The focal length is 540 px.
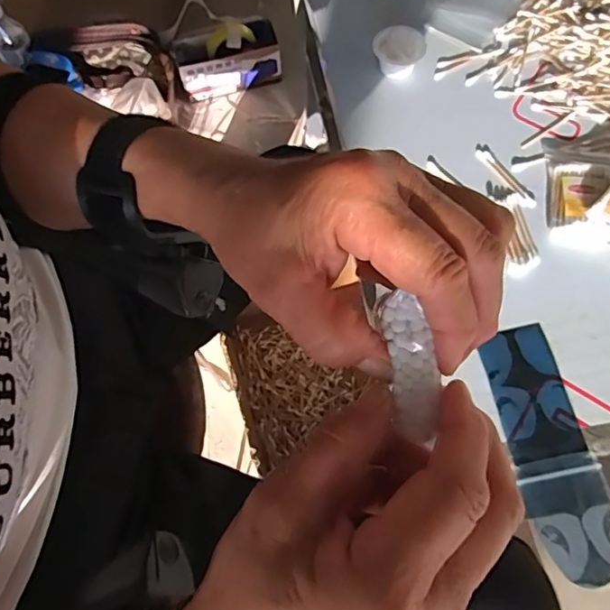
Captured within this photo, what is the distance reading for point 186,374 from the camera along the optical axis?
0.487 metres

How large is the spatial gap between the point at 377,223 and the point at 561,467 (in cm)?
33.9

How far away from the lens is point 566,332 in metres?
0.460

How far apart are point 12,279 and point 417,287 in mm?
166

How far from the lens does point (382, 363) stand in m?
0.200

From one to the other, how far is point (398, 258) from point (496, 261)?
3.7 centimetres

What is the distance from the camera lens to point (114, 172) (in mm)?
246

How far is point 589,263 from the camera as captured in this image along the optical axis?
48.7 centimetres

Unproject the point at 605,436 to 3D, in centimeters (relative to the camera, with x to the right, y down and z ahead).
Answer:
(23.8, 10.2, 42.9)

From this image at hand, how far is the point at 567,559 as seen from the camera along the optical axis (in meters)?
0.399

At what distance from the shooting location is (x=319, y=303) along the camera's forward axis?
0.636 feet

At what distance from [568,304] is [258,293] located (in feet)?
1.205

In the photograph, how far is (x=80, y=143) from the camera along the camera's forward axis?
0.834 feet

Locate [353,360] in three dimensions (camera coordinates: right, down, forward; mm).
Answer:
(18, 19, 197)

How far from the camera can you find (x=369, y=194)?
0.171 metres

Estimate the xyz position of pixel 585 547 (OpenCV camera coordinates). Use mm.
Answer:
(206, 176, 400)
